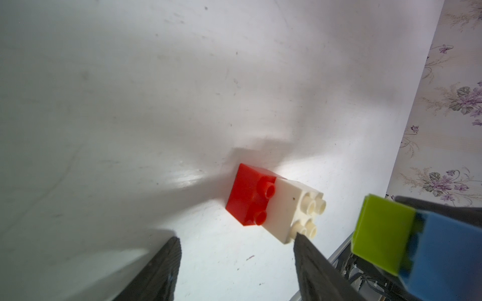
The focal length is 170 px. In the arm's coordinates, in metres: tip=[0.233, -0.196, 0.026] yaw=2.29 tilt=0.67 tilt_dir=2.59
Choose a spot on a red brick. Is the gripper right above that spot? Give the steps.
Red brick: at (247, 195)
Spot straight below the gripper: (219, 222)
Offset right in the picture ~ 0.012 m
Offset up in the picture ~ 0.021 m
Picture right, in the arm's axes = (cos(yaw), sin(yaw)) = (cos(2.29), sin(2.29)) = (-0.659, 0.752)
Picture up, in the arm's axes = (-sin(yaw), cos(yaw)) = (-0.752, -0.659)
Move = offset right * picture right + offset up * picture up = 0.012 * (-0.659, 0.752) + 0.021 * (-0.752, -0.659) = (-0.024, -0.005) m
New position = tip + move = (0.233, -0.196) + (-0.024, -0.005) = (0.209, -0.201) m
Length of the move = sqrt((-0.024)**2 + (-0.005)**2) = 0.025 m
Lined up (within 0.02 m)? 0.025 >= 0.02, so no
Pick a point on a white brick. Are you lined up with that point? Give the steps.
White brick: at (294, 208)
Spot straight below the gripper: (219, 222)
Offset right in the picture ~ 0.029 m
Offset up in the picture ~ 0.017 m
Picture right, in the arm's axes = (cos(yaw), sin(yaw)) = (cos(2.29), sin(2.29)) = (-0.659, 0.752)
Picture up, in the arm's axes = (-sin(yaw), cos(yaw)) = (-0.752, -0.659)
Move = offset right * picture right + offset up * picture up = 0.029 * (-0.659, 0.752) + 0.017 * (-0.752, -0.659) = (-0.032, 0.011) m
New position = tip + move = (0.233, -0.196) + (-0.032, 0.011) = (0.201, -0.185) m
Length of the move = sqrt((-0.032)**2 + 0.011**2) = 0.034 m
Lined up (within 0.02 m)? 0.034 >= 0.02, so no
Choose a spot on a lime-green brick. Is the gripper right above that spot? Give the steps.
Lime-green brick: at (378, 235)
Spot straight below the gripper: (219, 222)
Offset right in the picture ~ 0.052 m
Offset up in the picture ~ 0.011 m (measured in the arm's xy plane; from this camera angle, the point appears below the landing spot)
Picture right, in the arm's axes = (cos(yaw), sin(yaw)) = (cos(2.29), sin(2.29)) = (-0.659, 0.752)
Picture up, in the arm's axes = (-sin(yaw), cos(yaw)) = (-0.752, -0.659)
Move = offset right * picture right + offset up * picture up = 0.052 * (-0.659, 0.752) + 0.011 * (-0.752, -0.659) = (-0.043, 0.032) m
New position = tip + move = (0.233, -0.196) + (-0.043, 0.032) = (0.190, -0.164) m
Length of the move = sqrt((-0.043)**2 + 0.032**2) = 0.054 m
Lined up (within 0.02 m)? 0.054 >= 0.02, so no
